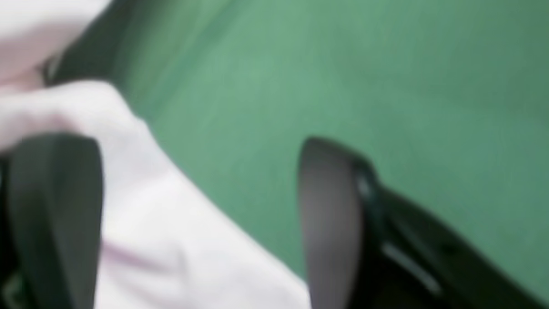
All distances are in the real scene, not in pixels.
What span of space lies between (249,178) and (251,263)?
38 mm

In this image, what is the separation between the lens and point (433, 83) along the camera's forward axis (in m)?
0.253

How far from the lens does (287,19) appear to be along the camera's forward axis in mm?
253

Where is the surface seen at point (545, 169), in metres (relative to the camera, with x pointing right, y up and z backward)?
(0.120, -0.008, -0.247)

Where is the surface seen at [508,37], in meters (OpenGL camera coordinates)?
(0.110, 0.054, -0.266)

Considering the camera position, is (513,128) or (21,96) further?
(513,128)

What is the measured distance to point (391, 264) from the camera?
0.080m

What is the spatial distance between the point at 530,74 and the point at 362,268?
0.213 metres

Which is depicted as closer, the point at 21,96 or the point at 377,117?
the point at 21,96

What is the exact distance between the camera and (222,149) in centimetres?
22.7

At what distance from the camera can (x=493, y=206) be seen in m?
0.238

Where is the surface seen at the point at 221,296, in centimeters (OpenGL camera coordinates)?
(-2.3, -6.1, -20.7)

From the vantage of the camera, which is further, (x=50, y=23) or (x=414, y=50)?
(x=414, y=50)

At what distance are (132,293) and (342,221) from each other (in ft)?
0.459

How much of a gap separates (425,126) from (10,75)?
0.186 meters

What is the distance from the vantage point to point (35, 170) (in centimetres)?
7.8

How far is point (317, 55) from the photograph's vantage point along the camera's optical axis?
0.817 feet

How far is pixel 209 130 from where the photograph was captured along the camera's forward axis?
0.752ft

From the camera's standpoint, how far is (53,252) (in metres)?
0.078

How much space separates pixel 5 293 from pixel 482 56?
242 mm

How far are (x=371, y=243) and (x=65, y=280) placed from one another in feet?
0.171
